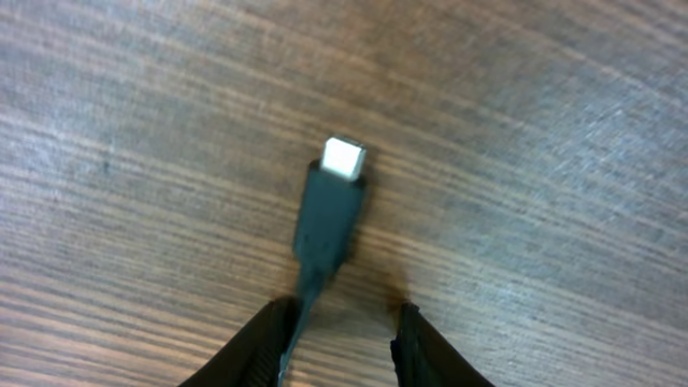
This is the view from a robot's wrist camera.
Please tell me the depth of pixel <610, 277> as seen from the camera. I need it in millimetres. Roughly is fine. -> About 90 mm.
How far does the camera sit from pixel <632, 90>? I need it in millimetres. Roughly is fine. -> About 68 mm.
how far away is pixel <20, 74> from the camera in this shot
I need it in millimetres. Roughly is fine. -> About 66 mm.
